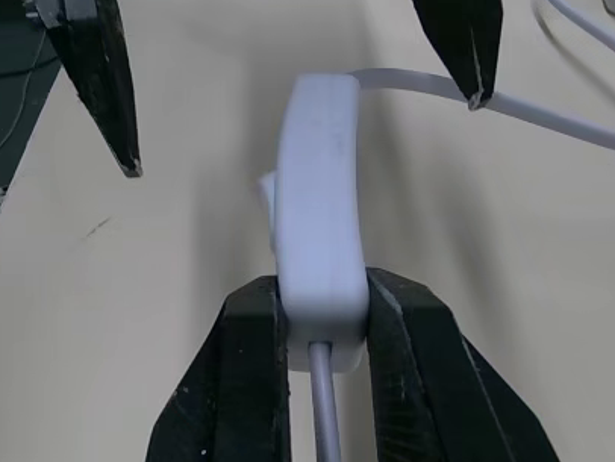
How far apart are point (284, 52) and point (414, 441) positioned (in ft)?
0.798

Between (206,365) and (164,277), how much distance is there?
14.0cm

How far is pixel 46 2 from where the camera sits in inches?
4.24

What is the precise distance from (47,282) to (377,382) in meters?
0.162

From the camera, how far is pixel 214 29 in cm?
29.6

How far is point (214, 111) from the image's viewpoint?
0.258m

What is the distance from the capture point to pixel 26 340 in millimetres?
192

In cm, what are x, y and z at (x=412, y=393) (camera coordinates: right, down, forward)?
(1.2, 1.9, 7.0)

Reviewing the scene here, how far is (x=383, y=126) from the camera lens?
0.251 m

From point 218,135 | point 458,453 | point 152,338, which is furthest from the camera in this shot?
point 218,135

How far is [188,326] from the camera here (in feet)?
0.639

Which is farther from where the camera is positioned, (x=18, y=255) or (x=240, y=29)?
(x=240, y=29)

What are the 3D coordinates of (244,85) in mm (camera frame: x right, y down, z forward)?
(-29, -66, 269)

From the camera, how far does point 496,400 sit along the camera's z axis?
0.068 meters

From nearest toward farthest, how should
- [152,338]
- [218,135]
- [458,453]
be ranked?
[458,453] < [152,338] < [218,135]

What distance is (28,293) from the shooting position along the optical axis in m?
0.204

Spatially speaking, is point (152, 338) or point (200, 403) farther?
point (152, 338)

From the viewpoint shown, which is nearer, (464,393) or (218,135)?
(464,393)

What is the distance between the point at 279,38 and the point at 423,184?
111 millimetres

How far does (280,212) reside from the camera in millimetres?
96

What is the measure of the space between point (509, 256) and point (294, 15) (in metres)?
0.166

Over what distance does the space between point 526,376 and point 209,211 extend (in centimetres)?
12.2

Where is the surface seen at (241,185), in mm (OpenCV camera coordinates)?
(-26, -18, 232)
